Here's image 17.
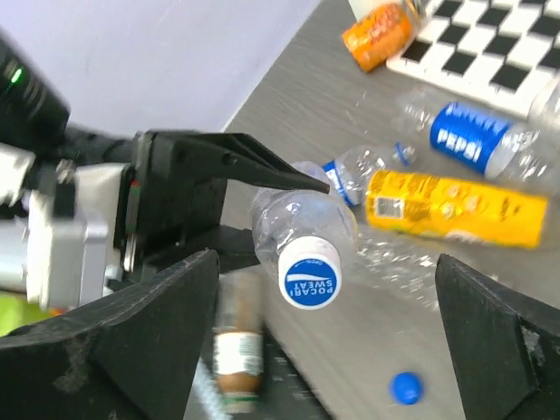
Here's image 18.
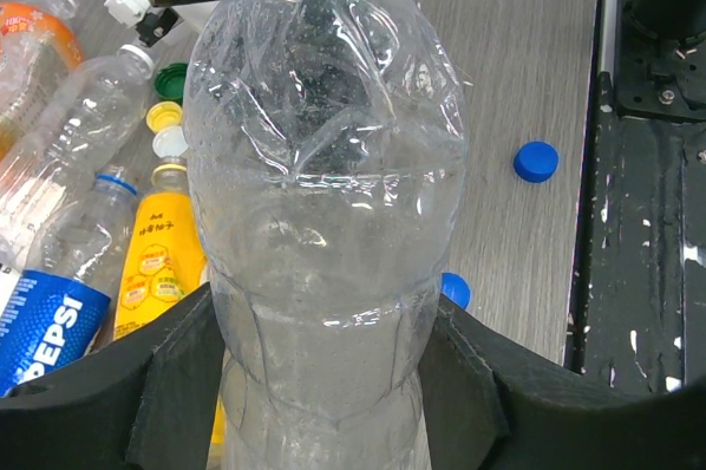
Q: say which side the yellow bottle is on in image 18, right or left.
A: left
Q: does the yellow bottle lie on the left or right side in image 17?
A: right
